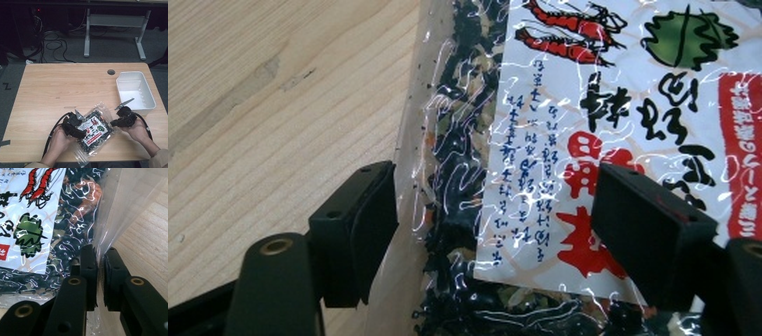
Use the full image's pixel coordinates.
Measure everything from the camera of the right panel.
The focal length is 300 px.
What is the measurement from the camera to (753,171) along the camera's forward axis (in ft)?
0.29

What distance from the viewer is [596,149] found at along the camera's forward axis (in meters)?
0.09

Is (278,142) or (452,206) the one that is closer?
(452,206)

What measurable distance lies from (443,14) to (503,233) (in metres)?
0.10

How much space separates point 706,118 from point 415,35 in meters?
0.12

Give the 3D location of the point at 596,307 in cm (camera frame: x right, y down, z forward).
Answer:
(3.8, 4.0, 8.5)

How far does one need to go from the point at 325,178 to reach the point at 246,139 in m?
0.04

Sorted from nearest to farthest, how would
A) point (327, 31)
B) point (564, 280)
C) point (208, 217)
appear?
point (564, 280), point (208, 217), point (327, 31)

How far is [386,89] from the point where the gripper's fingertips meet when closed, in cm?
6.7

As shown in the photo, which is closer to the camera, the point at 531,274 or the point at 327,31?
the point at 531,274

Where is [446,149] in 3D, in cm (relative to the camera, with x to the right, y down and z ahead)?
(-0.6, -0.6, 10.0)

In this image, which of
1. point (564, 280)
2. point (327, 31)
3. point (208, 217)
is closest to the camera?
point (564, 280)

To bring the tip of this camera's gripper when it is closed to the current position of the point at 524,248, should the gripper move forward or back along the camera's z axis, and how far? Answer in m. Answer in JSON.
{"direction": "back", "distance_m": 0.023}

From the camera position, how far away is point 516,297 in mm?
86

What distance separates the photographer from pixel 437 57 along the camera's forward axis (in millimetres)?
112

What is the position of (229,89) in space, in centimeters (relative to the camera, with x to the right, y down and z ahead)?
(-10.8, -3.6, 13.8)

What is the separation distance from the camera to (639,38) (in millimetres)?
102

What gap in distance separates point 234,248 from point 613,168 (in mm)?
142

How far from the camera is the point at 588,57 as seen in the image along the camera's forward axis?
10.1cm

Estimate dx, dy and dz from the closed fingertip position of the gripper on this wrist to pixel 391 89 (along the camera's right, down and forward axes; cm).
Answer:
(-4.3, -4.2, 2.5)

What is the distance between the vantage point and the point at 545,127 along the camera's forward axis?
9.6cm

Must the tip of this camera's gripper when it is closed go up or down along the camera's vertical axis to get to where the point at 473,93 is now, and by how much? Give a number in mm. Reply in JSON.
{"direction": "up", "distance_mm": 32}

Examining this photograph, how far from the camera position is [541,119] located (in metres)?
0.10

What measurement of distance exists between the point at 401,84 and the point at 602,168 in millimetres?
94

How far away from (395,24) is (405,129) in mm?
58

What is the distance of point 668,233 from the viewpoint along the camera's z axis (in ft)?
0.21
